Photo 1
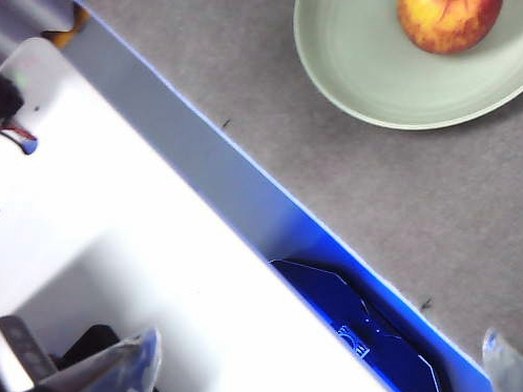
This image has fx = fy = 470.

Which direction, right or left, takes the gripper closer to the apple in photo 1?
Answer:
right
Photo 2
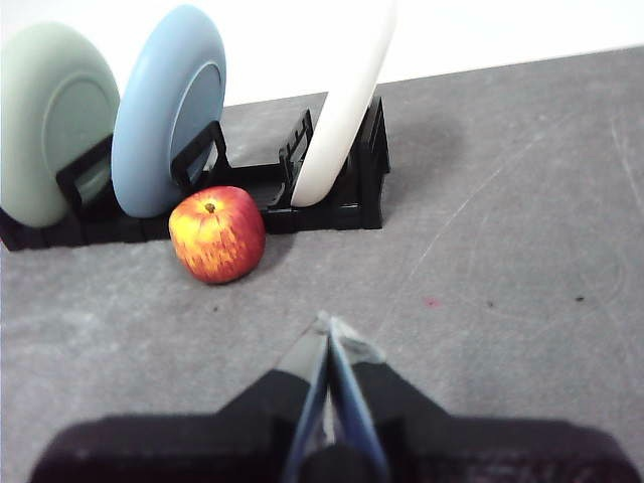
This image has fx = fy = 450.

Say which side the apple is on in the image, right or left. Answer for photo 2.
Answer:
left
